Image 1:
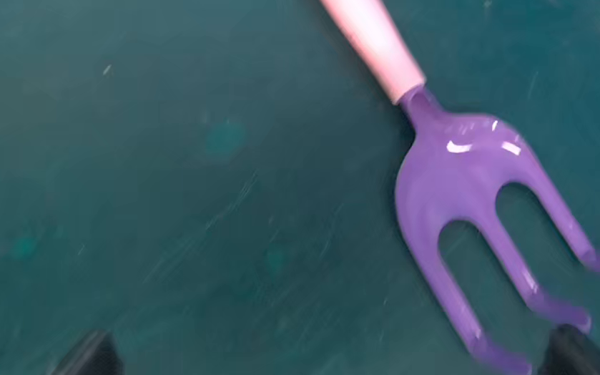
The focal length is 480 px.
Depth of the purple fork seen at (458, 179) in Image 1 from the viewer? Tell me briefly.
Its depth is about 0.22 m.
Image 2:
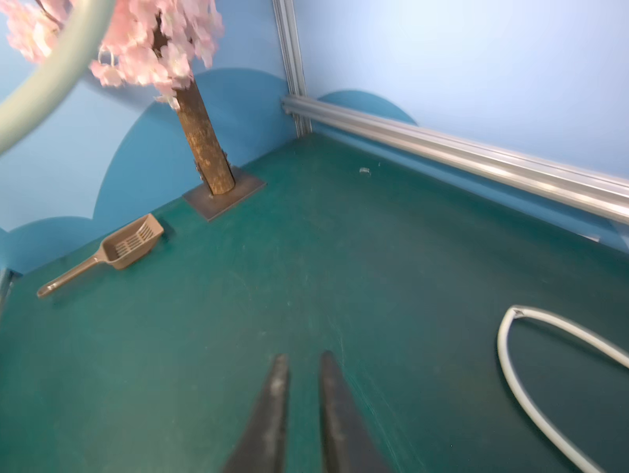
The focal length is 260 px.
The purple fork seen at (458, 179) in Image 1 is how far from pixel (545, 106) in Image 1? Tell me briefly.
Estimated: 0.07 m.
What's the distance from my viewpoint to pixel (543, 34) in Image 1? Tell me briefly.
About 0.26 m from the camera.
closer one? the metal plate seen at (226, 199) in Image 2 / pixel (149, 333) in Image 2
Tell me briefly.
The closer one is pixel (149, 333) in Image 2.
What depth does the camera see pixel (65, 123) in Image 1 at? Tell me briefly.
Roughly 0.22 m.
